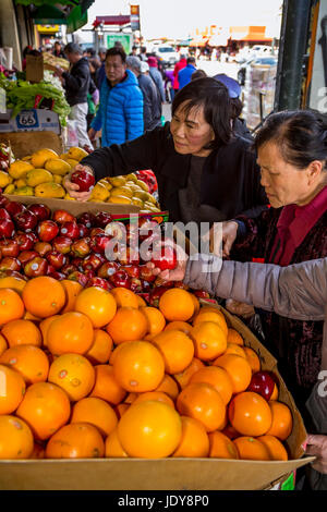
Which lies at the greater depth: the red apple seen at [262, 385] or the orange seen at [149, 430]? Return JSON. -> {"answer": "red apple"}
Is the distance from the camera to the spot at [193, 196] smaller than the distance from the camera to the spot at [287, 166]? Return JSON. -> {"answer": false}
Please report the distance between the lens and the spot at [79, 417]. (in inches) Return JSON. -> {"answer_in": 32.4}
